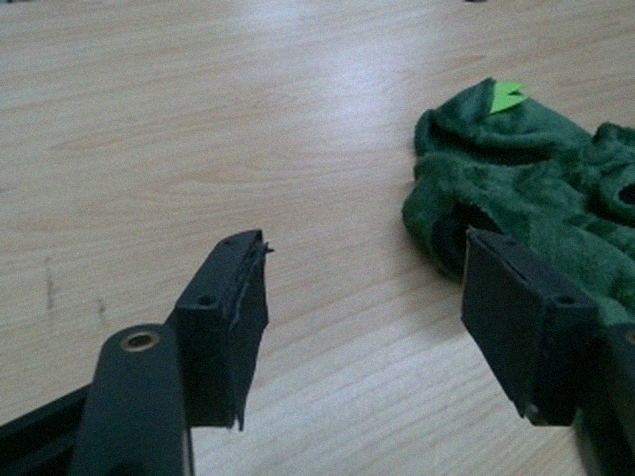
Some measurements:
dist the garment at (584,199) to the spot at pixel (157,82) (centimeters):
28.1
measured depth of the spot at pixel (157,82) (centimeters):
29.9
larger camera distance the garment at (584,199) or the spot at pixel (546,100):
spot at pixel (546,100)
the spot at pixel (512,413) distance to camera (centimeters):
18.6
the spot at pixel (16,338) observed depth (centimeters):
18.8
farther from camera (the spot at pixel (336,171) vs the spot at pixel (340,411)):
spot at pixel (336,171)
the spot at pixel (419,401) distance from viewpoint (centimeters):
18.6
